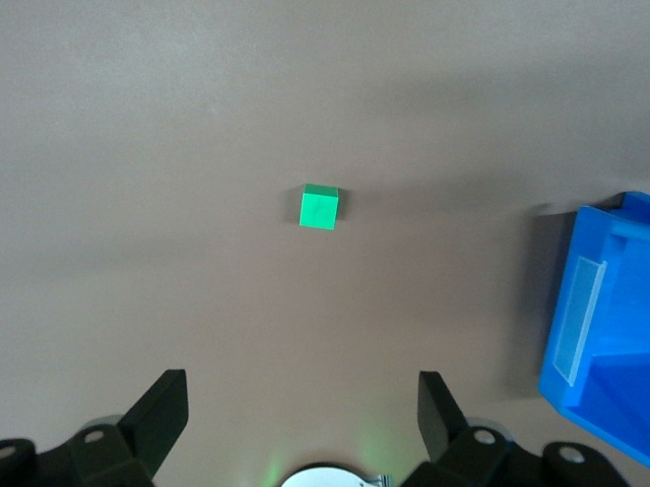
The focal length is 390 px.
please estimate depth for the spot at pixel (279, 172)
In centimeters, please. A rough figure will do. Roughly 41 centimetres.
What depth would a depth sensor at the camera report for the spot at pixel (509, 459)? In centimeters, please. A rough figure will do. Roughly 10 centimetres.
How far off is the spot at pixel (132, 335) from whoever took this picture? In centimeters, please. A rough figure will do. Roughly 49 centimetres.
